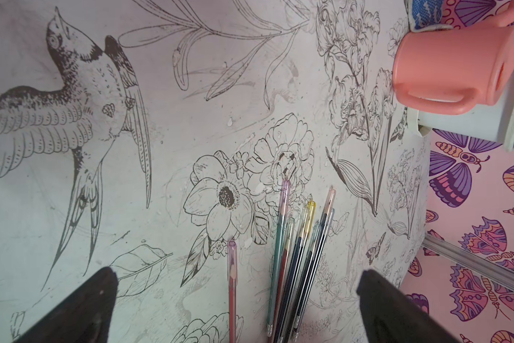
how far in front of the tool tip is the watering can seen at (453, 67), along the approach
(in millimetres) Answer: ~276 mm
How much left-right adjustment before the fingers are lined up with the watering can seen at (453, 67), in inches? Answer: Right: 11.3 in
